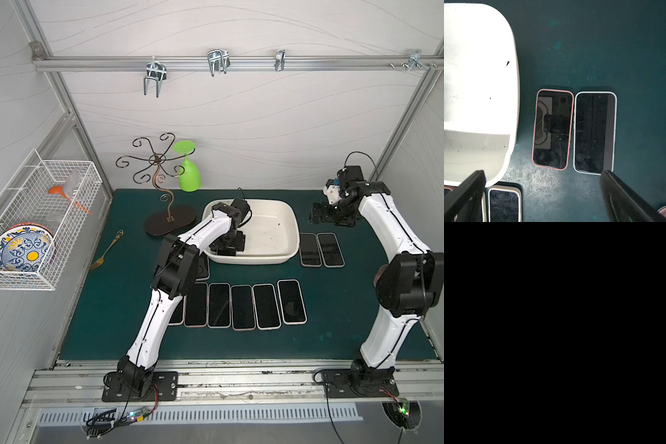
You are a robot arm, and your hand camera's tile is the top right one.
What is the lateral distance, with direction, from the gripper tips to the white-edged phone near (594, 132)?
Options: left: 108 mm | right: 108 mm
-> right: 108 mm
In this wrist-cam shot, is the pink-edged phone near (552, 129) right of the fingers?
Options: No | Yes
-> Yes
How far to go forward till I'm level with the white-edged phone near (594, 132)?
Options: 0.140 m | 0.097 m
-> 0.140 m
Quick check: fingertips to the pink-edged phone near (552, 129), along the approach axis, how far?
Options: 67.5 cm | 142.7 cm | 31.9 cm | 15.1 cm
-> 15.1 cm
